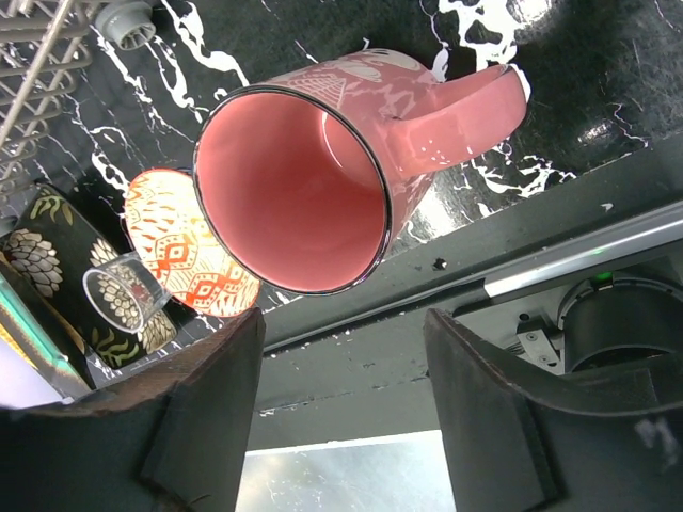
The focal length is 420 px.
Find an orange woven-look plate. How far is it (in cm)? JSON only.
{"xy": [178, 250], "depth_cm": 31.9}
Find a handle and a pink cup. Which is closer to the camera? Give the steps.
Handle: pixel (467, 114), depth ~ 12.6 cm
Pink cup: pixel (316, 159), depth ~ 24.5 cm
Depths: 12.6 < 24.5
Closer: handle
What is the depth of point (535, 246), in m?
0.265
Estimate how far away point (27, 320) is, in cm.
46.4
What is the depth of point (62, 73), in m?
0.327
